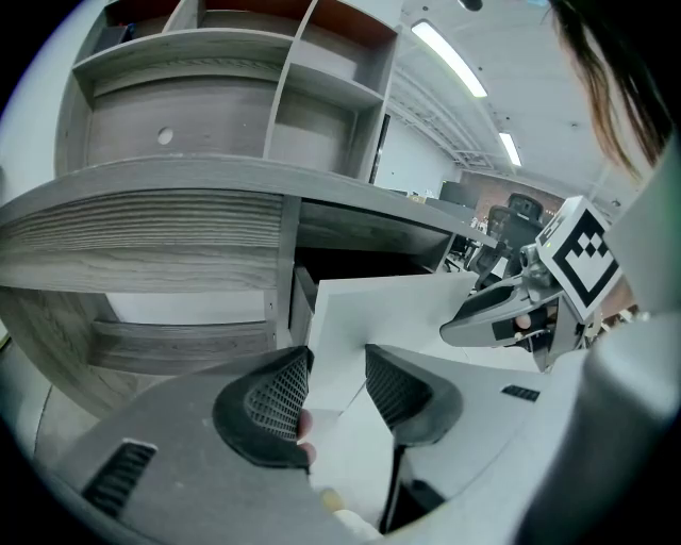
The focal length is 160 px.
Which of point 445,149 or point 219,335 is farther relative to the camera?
point 445,149

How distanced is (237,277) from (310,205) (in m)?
0.070

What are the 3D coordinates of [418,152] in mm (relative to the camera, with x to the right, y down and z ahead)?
(1896, -2855, 3143)

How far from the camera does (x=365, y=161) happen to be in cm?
38.0

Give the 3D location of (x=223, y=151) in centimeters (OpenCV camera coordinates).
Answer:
(-29.4, -30.4, 30.1)

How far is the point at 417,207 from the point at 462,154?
5728mm

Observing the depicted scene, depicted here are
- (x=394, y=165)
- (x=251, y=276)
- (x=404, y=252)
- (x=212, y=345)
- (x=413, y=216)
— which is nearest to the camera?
(x=413, y=216)

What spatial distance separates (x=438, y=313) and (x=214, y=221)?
192 mm

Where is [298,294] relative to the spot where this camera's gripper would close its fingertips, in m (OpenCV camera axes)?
(-0.039, -0.036, 0.006)

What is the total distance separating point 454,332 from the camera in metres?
0.135

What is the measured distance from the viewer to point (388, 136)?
275.8 centimetres

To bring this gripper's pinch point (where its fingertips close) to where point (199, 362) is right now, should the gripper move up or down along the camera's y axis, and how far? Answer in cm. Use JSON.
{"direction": "down", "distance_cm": 18.6}

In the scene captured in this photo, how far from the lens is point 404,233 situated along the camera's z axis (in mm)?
163

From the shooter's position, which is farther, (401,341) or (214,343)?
(214,343)

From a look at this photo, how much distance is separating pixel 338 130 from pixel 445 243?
1.489ft

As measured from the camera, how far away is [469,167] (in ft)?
12.015

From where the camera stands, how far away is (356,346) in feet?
0.366

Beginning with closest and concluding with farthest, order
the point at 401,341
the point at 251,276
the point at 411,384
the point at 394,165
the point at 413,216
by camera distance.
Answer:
the point at 411,384 < the point at 413,216 < the point at 251,276 < the point at 401,341 < the point at 394,165

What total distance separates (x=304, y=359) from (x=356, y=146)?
524 millimetres

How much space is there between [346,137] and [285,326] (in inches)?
21.11

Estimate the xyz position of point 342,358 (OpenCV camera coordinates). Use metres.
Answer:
(0.002, 0.065, 0.111)

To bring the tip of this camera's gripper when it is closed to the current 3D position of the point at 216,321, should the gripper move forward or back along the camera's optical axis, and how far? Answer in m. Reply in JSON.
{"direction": "forward", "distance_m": 0.267}

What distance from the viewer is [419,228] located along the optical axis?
0.528 feet

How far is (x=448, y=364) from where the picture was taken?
2.68 inches

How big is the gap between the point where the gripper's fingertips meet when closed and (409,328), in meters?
0.055

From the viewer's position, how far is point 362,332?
107 mm

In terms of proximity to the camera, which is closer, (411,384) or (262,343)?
(411,384)
